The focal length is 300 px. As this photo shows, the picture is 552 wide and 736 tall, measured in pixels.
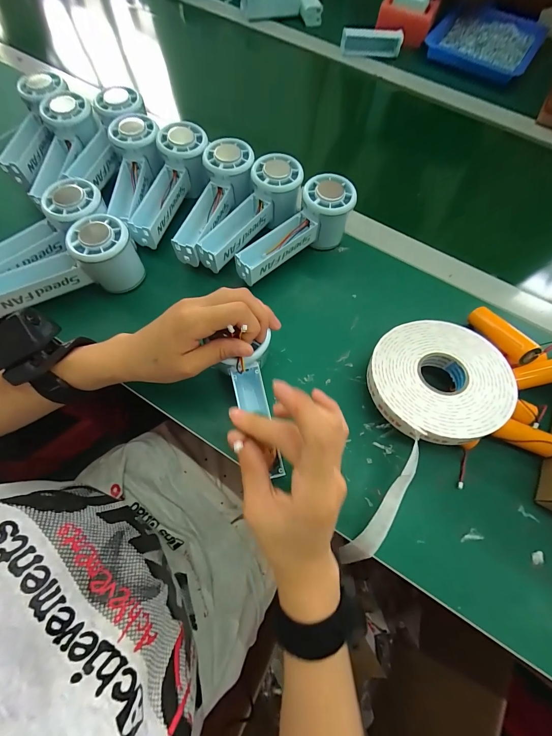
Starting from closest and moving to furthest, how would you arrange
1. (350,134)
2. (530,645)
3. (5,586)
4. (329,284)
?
(5,586)
(530,645)
(329,284)
(350,134)

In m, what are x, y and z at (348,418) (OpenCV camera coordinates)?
(0.071, 0.049, 0.292)

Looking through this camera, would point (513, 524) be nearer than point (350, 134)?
Yes

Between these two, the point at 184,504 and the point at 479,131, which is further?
the point at 479,131

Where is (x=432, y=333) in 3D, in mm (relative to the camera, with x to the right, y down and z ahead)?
(151, -34, 290)

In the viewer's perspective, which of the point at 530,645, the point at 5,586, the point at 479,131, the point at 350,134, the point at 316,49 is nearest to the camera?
the point at 5,586

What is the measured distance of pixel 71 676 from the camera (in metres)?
0.161

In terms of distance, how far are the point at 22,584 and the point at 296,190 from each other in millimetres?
401

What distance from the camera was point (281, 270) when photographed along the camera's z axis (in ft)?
1.128

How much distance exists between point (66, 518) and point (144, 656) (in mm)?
105

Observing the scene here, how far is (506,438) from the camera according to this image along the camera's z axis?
272 mm

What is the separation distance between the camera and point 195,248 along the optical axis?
0.316 meters

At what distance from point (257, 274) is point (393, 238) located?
19.9cm

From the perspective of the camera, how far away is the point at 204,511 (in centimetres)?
40.2

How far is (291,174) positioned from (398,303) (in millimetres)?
204

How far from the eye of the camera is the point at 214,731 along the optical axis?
429mm

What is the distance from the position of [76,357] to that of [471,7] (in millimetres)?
979

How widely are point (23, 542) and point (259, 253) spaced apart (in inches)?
12.37

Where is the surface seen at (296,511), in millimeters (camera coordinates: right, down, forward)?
(12, 81, 169)

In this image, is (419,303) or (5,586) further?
(419,303)

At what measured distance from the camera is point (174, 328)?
224mm

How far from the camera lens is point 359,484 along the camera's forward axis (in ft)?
0.882

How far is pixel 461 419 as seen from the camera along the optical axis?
0.246 m
